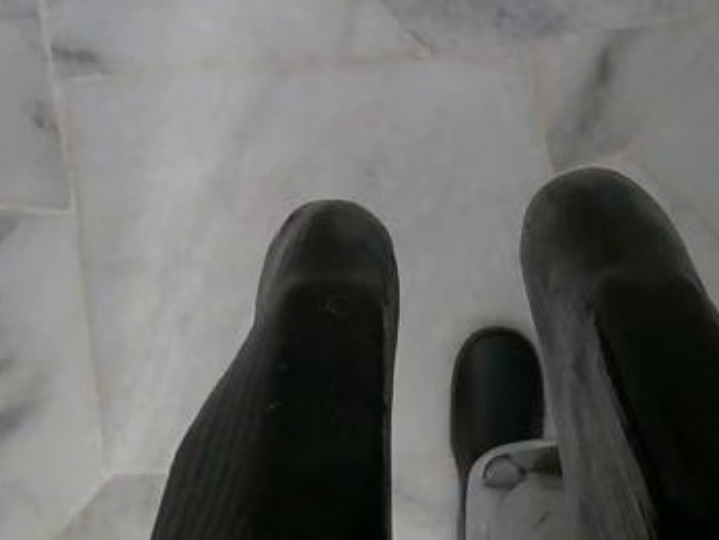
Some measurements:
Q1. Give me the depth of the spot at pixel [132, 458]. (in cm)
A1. The spot at pixel [132, 458] sits about 67.4 cm away.

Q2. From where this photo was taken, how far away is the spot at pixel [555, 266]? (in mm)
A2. Approximately 88 mm.

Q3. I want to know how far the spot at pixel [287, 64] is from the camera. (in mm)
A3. Around 623 mm.

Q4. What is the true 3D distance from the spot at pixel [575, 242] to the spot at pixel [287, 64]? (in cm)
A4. About 56.3 cm apart.

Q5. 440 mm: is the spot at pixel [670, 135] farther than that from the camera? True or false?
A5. True.

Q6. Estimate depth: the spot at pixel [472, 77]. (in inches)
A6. Around 24.1 in.

